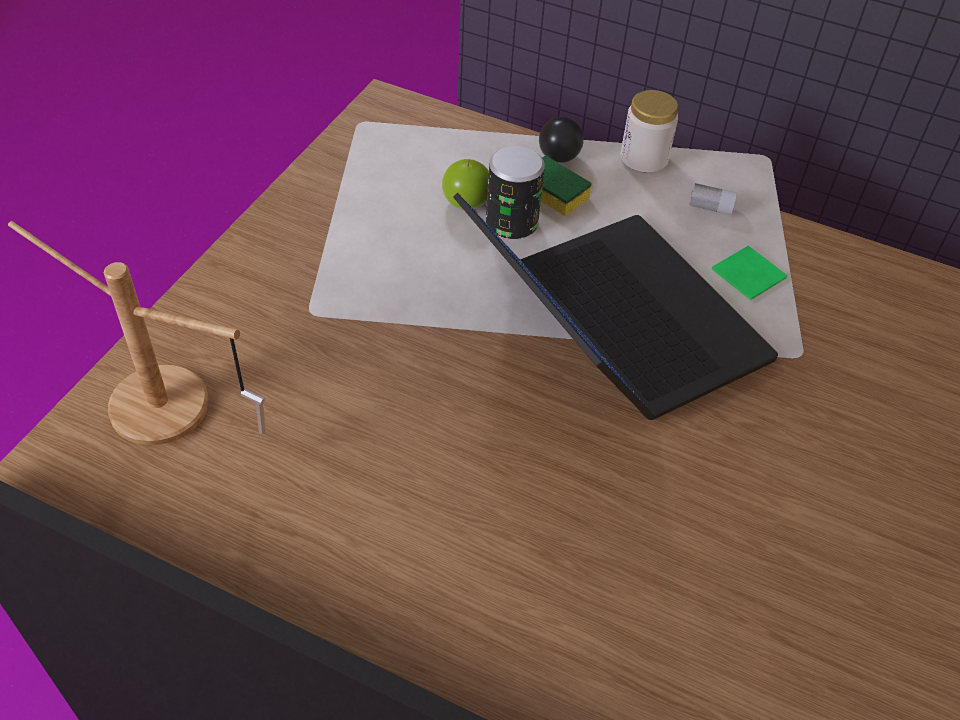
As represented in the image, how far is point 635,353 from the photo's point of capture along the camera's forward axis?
126.7 cm

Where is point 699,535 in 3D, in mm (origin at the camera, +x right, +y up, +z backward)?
(241, -193, -1116)

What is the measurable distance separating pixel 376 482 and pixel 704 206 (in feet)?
2.119

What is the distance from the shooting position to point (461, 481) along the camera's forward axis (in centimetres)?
114.9

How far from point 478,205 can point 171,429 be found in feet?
1.734

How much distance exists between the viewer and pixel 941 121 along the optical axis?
5.373 ft

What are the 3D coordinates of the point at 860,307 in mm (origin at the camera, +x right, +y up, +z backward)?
(508, 70, -1356)

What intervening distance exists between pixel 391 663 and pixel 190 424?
371 millimetres

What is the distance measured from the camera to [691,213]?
1464mm

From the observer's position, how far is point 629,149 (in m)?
1.497

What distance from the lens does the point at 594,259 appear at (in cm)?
137.4

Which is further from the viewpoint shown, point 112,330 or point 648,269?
point 112,330

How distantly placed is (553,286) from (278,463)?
1.413 feet

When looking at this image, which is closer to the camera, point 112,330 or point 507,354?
point 507,354

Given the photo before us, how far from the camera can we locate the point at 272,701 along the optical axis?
1.029 metres

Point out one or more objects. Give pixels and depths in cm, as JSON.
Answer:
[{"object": "ball", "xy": [561, 139], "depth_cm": 147.6}, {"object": "tile", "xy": [749, 272], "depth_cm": 138.2}]

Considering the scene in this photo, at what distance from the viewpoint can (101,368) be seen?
48.53 inches

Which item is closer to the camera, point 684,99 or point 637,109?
point 637,109
